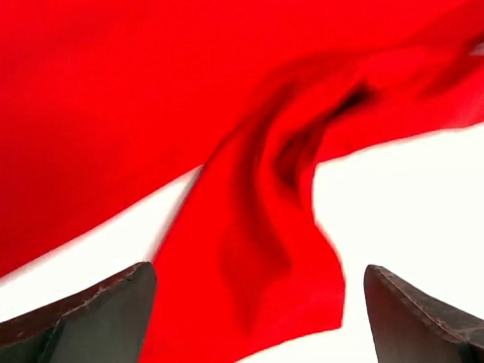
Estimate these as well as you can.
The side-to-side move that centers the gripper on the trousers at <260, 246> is 0.2 in to the left.
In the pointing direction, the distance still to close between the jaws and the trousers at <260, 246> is 2.7 in.
